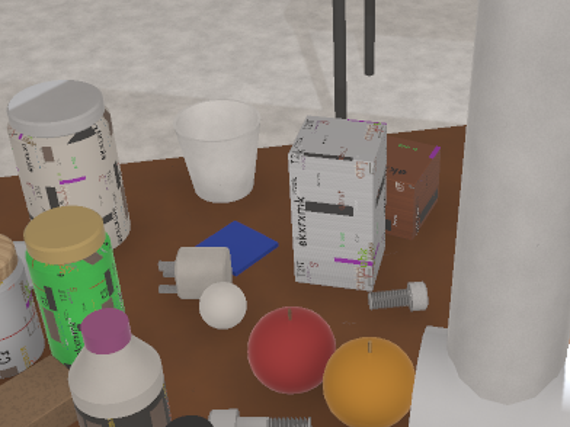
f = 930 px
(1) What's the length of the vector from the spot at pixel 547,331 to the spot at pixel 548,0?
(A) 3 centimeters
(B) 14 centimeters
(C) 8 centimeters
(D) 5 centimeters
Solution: B
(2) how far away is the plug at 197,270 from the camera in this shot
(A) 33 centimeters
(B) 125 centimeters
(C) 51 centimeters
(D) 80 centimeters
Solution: D
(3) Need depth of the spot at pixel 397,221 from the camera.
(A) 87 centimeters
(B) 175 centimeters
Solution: A
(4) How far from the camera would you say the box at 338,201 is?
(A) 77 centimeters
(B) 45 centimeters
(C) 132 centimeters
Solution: A
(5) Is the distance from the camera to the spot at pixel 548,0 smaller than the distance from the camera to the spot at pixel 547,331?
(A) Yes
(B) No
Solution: A
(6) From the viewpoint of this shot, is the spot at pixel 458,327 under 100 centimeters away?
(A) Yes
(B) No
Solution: A
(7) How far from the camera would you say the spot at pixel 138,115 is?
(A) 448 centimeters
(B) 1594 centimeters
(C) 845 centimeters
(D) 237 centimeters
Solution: D
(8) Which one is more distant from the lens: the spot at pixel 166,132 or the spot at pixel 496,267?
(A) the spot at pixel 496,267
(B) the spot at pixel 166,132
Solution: B
